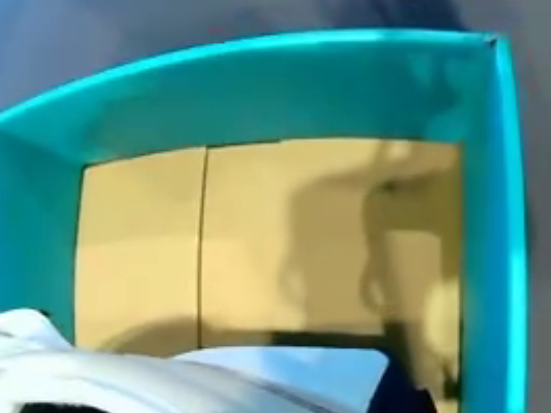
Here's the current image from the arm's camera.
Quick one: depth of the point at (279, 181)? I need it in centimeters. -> 36.2 centimeters.
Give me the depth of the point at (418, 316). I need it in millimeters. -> 304 millimeters.
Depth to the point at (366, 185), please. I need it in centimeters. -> 34.1 centimeters.
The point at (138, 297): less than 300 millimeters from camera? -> No.
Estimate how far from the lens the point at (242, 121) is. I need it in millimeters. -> 340 millimeters.
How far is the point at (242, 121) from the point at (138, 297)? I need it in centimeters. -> 17.5 centimeters.
